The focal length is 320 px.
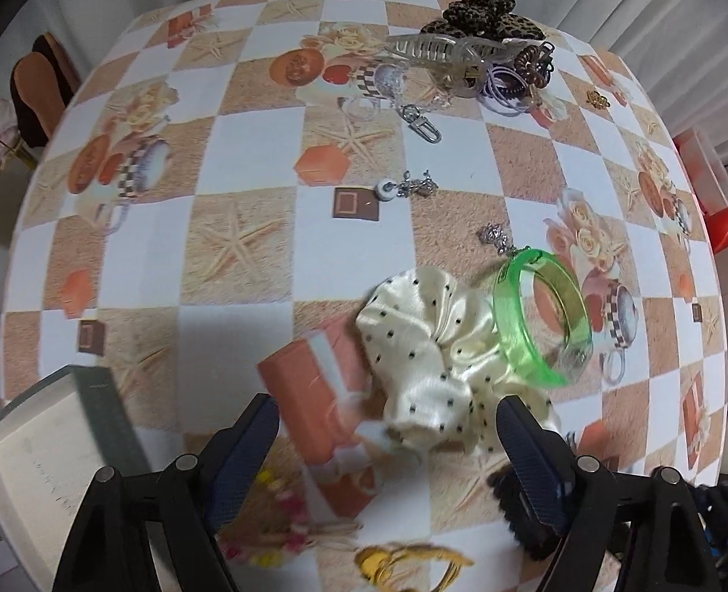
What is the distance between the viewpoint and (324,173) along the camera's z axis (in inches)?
7.39

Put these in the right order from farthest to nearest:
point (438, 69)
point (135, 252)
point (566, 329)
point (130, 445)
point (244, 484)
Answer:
point (438, 69) → point (566, 329) → point (135, 252) → point (130, 445) → point (244, 484)

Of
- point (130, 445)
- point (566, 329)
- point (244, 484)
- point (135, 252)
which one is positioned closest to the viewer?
point (244, 484)

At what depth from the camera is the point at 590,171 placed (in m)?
0.22

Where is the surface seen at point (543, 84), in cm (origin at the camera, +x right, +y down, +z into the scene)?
(16.7, -20.8, 22.0)

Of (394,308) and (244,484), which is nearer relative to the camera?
(244,484)

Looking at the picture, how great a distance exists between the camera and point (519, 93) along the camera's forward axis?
21.8 cm

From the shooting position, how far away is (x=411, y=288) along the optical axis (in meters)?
0.17

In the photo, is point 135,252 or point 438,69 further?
point 438,69

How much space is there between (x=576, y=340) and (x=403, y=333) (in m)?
0.13

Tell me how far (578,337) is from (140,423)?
0.29m

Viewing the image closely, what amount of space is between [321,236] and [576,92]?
1.091 feet

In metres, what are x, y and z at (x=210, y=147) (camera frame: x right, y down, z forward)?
(-0.107, -0.103, 0.183)

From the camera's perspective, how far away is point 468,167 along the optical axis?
201 millimetres

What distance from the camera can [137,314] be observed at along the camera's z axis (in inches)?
6.23

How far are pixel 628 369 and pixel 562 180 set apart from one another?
0.17 metres

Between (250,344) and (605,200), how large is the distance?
30.4cm

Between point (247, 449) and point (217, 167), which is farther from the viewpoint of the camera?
point (217, 167)

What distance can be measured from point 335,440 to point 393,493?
0.05 meters

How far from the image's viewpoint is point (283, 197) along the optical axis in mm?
182

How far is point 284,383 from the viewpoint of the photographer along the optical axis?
6.44 inches

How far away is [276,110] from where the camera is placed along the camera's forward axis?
0.635ft

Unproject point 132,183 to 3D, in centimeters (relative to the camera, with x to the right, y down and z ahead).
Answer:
(-16.5, -8.1, 17.1)
